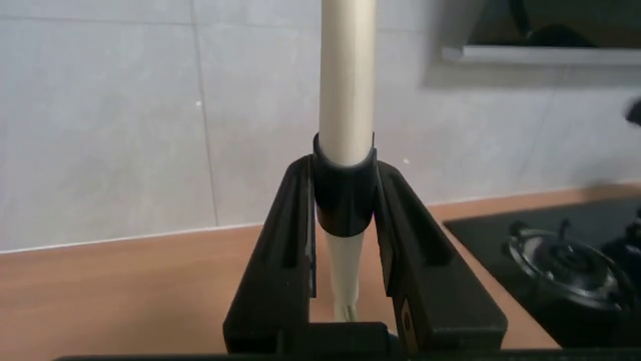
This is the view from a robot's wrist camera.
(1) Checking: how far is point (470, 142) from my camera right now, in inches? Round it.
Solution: It's 31 inches away.
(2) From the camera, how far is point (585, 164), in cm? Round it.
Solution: Approximately 96 centimeters.
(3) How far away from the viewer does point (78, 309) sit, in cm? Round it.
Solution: I'd say 48 centimeters.
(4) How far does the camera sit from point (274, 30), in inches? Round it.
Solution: I'd say 21 inches.
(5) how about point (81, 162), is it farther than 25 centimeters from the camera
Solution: Yes
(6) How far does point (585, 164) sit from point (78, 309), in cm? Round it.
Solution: About 128 centimeters, straight-line.
